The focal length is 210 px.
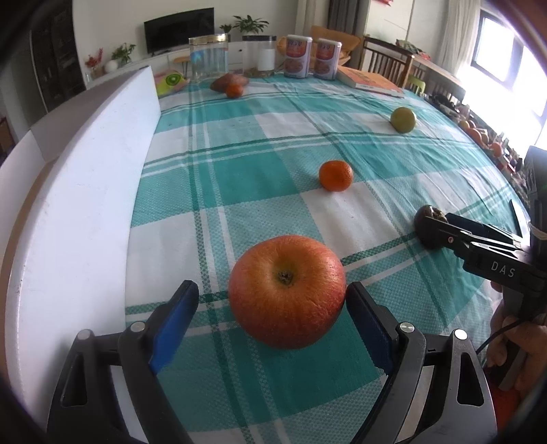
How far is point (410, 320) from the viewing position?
12.8cm

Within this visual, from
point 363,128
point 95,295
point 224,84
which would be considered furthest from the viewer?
point 224,84

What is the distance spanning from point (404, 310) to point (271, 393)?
0.117 metres

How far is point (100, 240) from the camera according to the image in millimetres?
109

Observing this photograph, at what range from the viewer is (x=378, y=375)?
107 millimetres

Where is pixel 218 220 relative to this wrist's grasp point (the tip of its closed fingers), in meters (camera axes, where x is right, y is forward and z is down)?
(-0.045, 0.045, -0.039)

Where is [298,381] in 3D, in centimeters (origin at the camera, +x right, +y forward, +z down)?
(1.8, 10.8, 9.9)

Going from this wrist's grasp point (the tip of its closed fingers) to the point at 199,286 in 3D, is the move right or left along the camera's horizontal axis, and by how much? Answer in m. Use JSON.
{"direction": "left", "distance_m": 0.051}

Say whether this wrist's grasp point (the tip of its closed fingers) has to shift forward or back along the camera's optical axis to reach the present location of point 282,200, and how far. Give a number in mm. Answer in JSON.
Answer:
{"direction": "forward", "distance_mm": 62}

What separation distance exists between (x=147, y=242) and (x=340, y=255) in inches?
6.40

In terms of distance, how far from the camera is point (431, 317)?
128 mm

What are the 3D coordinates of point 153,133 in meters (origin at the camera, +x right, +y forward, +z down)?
(-0.176, 0.258, -0.139)

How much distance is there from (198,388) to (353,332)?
11.2cm

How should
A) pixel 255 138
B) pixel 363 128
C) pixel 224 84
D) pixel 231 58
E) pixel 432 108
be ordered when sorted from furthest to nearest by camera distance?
1. pixel 432 108
2. pixel 231 58
3. pixel 224 84
4. pixel 363 128
5. pixel 255 138

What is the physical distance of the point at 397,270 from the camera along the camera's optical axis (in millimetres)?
154

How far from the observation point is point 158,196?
0.622 ft

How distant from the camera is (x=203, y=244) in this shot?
0.532 feet

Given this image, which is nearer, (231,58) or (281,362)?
(281,362)

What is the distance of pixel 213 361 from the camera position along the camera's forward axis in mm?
113

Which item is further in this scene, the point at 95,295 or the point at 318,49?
the point at 318,49

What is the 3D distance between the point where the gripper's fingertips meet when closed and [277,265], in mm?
28

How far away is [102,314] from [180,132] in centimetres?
25.6

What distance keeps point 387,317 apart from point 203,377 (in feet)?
0.376

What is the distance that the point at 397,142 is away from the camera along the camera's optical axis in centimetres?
28.4

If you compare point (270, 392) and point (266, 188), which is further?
point (266, 188)

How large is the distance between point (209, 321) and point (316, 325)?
0.246ft

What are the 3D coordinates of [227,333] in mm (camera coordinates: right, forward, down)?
(-29, 125, 71)
